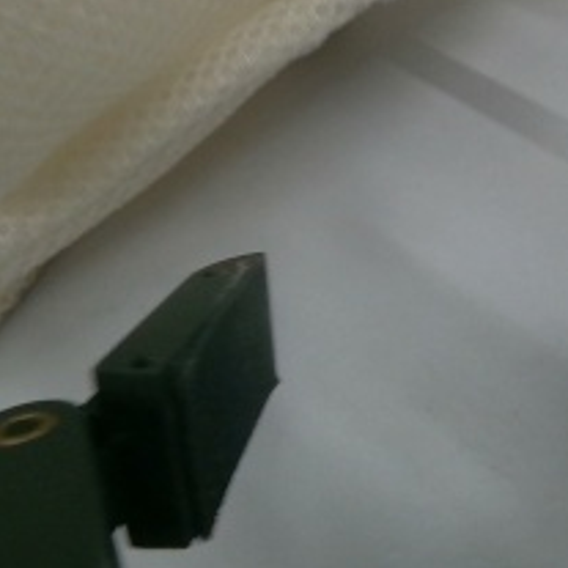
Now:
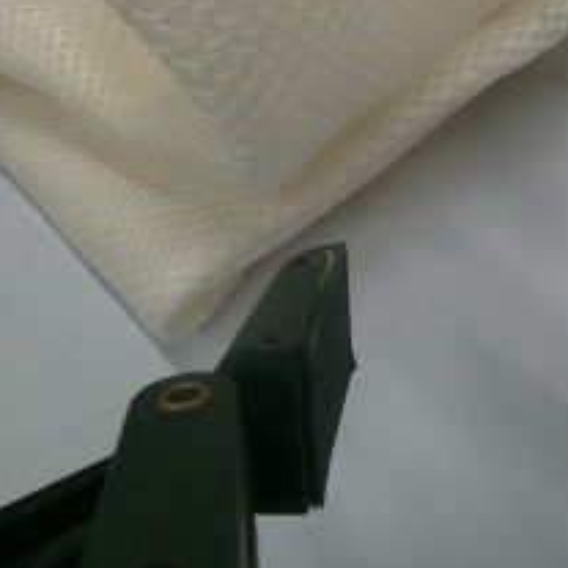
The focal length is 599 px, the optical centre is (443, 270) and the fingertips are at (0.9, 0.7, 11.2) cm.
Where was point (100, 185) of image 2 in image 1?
out of view
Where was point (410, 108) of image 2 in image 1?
[177, 98]
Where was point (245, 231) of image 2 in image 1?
out of view
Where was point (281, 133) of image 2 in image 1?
out of view
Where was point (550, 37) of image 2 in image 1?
[340, 10]
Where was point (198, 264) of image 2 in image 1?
out of view
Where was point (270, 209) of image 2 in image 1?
[8, 225]
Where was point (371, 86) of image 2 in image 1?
[115, 76]
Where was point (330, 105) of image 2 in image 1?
[53, 102]
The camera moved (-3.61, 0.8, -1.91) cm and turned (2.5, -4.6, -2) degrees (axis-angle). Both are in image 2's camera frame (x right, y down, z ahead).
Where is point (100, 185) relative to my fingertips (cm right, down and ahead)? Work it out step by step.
In image 1: out of view, so can't triangulate
Depth by eye ≈ 17.9 cm
Right of the camera ≈ -10.4 cm
Down from the camera ≈ -2.6 cm
From the fingertips = (right, down, depth) - fingertips = (-10.4, -2.6, 17.9) - (0.9, 0.7, 11.2) = (-11.3, -3.3, 6.7) cm
Would the fingertips close on that exact spot? no
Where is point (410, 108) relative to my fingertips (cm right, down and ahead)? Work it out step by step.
In image 1: (177, 98)
Lens distortion: small
Corrected for the turn = (177, 98) rotated by (-2.5, 4.6, 2) degrees = (241, 123)
Parallax in x = 241 - 410 = -169 px
Pixels from centre = 241 - 443 = -202 px
Depth = (focal length * move right - pixels from centre * move ahead) / parallax = (599 * (-3.61) - (-202) * (-1.91)) / (-169) = (-2162.39 - 385.82) / (-169) = -2548.21 / (-169) = 15.1 cm
Right of the camera = (x - centre x) * depth / focal length = (410 - 443) * 15.1 / 599 = -0.8 cm
Down from the camera = (y - centre y) * depth / focal length = (108 - 270) * 15.1 / 599 = -4.1 cm
From the fingertips = (right, down, depth) - fingertips = (-0.8, -4.1, 15.1) - (0.9, 0.7, 11.2) = (-1.7, -4.8, 3.9) cm
Would the fingertips close on that exact spot? no
